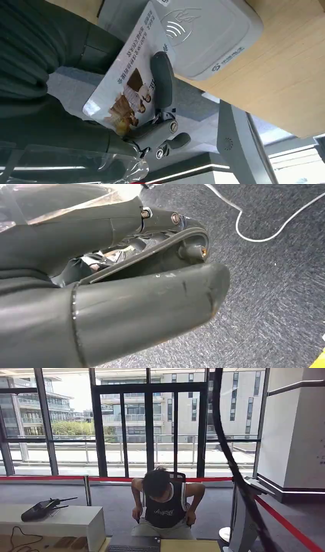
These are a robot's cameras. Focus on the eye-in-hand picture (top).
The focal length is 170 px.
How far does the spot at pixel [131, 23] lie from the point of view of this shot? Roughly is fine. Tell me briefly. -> It's roughly 0.13 metres from the lens.
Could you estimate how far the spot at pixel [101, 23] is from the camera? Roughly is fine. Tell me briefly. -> I'd say 0.13 metres.
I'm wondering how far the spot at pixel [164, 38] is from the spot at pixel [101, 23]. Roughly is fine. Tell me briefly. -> Around 0.05 metres.
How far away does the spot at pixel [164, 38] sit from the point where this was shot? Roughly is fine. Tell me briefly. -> 0.14 metres from the camera.
